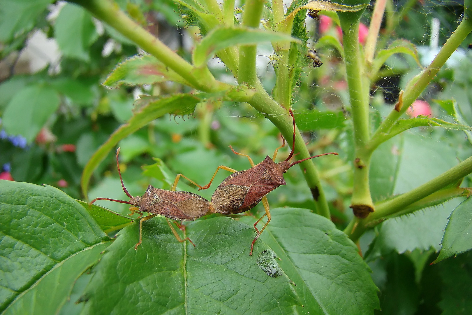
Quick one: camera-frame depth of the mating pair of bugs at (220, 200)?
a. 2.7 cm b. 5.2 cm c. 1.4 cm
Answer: b
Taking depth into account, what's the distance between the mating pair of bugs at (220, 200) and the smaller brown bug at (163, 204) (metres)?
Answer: 0.008 m
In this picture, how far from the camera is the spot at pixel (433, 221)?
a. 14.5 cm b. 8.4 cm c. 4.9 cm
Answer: c
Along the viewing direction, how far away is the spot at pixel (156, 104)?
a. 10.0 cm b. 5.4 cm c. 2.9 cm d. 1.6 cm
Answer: c
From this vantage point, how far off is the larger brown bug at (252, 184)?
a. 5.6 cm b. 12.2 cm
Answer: a
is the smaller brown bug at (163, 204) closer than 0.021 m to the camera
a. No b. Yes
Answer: a
